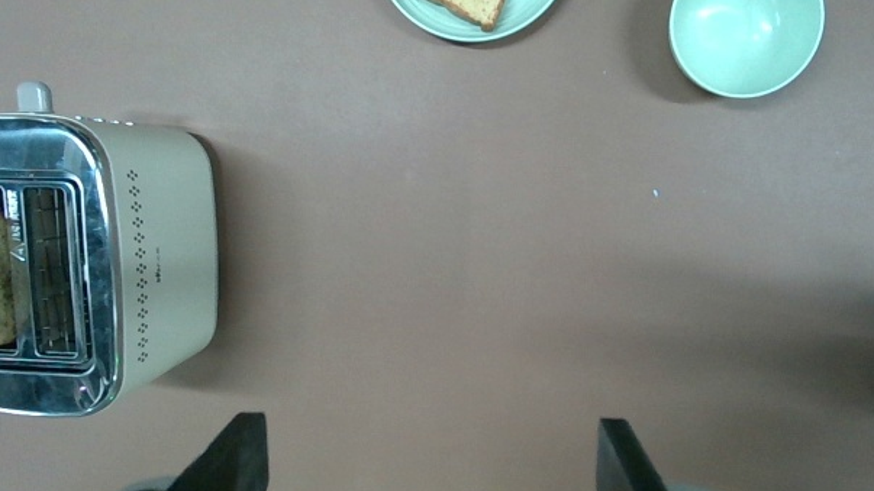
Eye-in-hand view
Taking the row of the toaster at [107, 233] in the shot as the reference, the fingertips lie below it.
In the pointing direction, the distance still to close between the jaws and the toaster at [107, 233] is 284 millimetres.
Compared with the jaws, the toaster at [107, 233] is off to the left.
